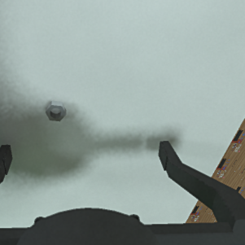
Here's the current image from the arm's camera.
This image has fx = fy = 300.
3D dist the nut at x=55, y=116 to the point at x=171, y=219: 123 mm
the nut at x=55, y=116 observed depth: 158 mm
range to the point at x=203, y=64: 159 mm
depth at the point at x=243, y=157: 1359 mm
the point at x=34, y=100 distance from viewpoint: 154 mm
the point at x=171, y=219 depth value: 224 mm
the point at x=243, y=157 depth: 1359 mm
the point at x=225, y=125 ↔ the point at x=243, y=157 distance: 1270 mm
